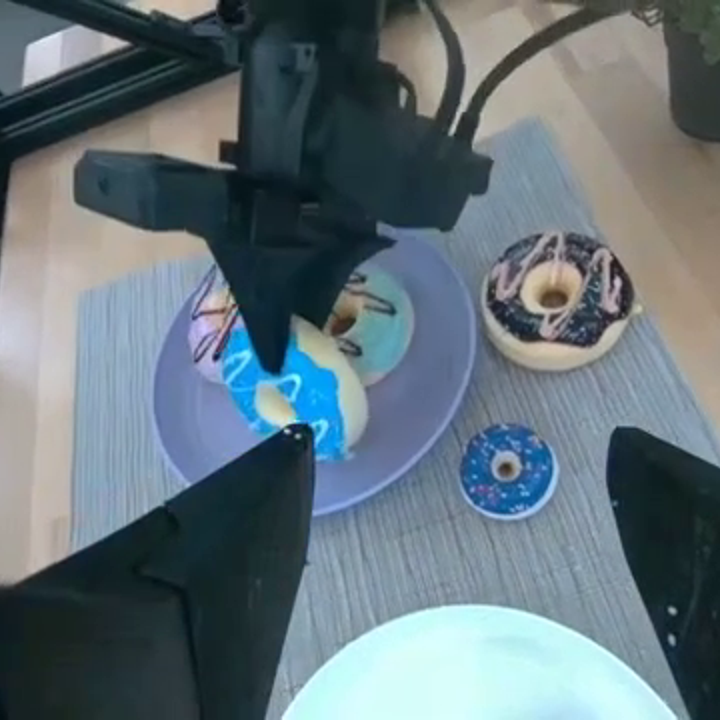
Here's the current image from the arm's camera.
How much more must the gripper move forward for its fingers to be level with the chocolate-white donut at (557, 301)? A rough figure will do. 10 inches
Does the end effector have to travel left to line up with the chocolate-white donut at (557, 301)? no
